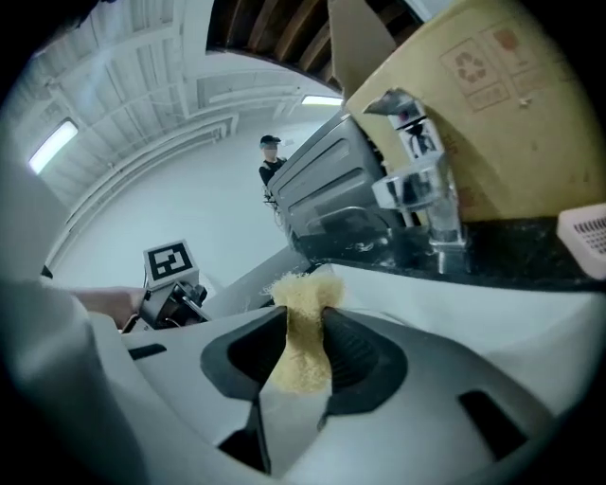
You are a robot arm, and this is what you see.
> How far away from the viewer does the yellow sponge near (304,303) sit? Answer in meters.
0.105 meters.
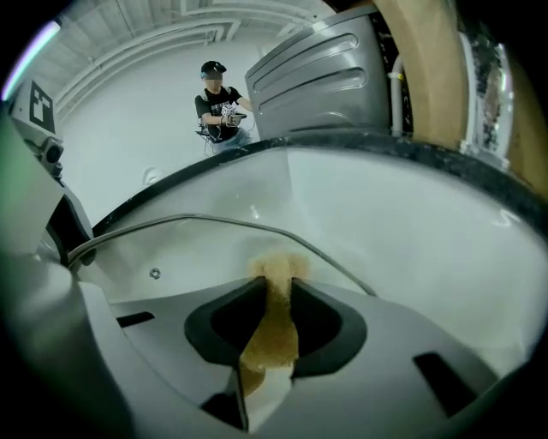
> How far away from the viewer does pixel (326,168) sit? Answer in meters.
0.128 meters.
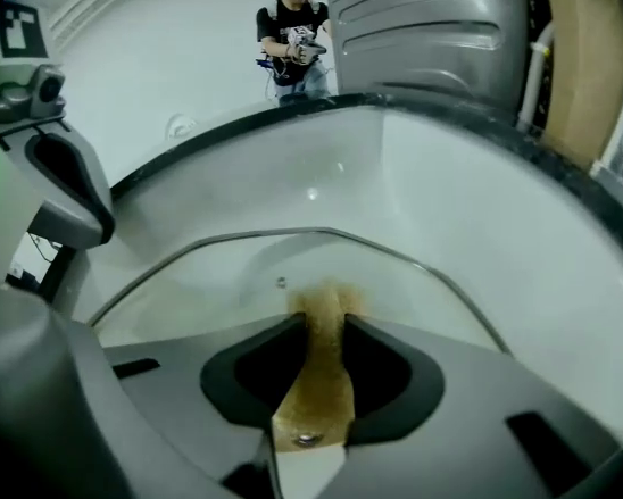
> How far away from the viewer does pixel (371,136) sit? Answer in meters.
0.158 meters.
